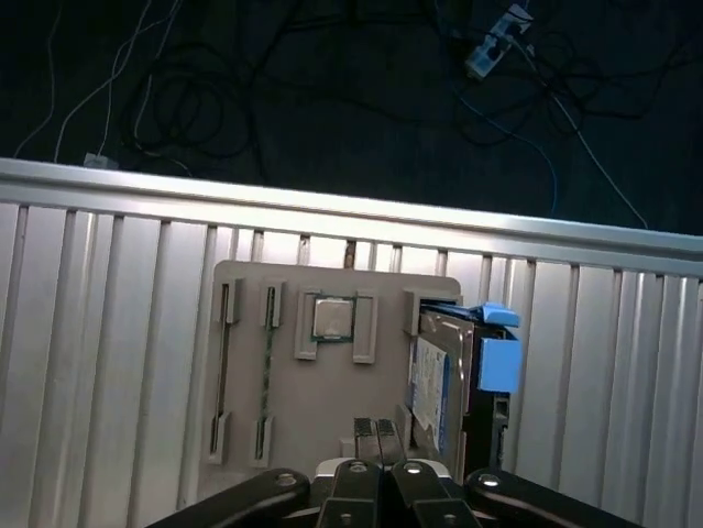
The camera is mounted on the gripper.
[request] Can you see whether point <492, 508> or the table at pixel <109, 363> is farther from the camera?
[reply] the table at pixel <109, 363>
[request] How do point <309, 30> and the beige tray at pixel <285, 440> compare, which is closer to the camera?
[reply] the beige tray at pixel <285, 440>
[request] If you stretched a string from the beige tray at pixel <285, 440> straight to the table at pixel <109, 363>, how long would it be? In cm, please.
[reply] 16.2 cm
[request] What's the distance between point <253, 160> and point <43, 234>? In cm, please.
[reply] 87.4 cm
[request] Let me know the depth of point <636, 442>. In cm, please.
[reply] 37.8 cm
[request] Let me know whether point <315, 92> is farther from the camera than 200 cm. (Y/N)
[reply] N
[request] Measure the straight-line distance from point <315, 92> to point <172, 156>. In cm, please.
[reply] 43.2 cm
